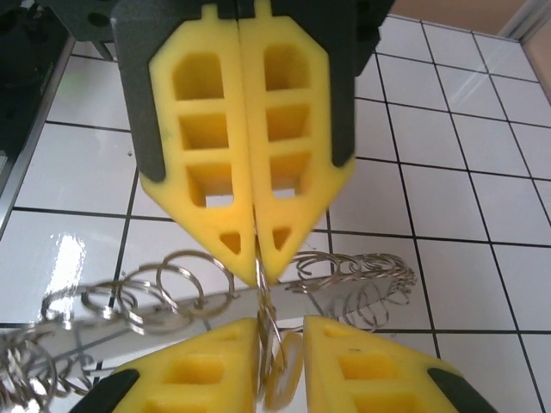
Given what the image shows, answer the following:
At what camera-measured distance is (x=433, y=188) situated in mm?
413

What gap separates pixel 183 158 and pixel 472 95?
1.859 ft

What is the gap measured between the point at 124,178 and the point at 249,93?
0.977 feet

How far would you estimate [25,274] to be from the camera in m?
0.28

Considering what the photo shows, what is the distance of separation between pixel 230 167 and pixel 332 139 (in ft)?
0.08

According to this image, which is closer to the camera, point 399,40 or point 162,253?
point 162,253

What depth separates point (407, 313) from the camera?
335 mm

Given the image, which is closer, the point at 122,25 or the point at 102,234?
the point at 122,25

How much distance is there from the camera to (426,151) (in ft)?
1.44

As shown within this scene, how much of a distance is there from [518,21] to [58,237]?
2.684 feet

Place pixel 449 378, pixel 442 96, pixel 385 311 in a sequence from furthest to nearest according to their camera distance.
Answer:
pixel 442 96 → pixel 385 311 → pixel 449 378

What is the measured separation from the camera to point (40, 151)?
1.081 feet

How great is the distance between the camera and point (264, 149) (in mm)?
78

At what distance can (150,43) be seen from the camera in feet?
0.23

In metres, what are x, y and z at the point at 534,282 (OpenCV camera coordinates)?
(0.295, 0.083, 0.383)

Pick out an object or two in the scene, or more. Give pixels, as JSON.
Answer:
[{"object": "keyring", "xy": [263, 288]}, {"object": "small brass key", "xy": [286, 382]}]

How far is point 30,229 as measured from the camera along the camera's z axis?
0.972 feet

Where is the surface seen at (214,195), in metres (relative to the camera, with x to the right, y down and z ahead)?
(-0.017, -0.004, 0.097)
